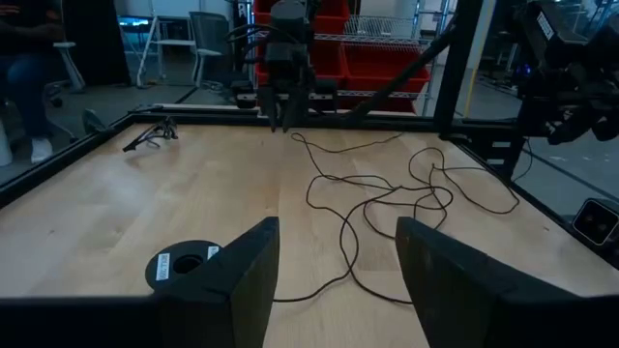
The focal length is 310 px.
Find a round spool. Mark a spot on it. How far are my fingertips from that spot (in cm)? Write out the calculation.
Where the fingertips would meet: at (340, 231), depth: about 11.0 cm
Round spool: at (175, 261), depth: about 27.8 cm
Forward = object depth - fingertip depth = 27.8 - 11.0 = 16.8 cm
Right of the fingertips: about -13.2 cm
Down from the fingertips: about 5.7 cm
Distance = sqrt(forward^2 + right^2 + down^2) = sqrt(16.8^2 + (-13.2)^2 + 5.7^2) = 22.1 cm
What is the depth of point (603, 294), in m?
0.316
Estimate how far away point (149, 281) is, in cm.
25.6
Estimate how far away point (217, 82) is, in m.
3.104
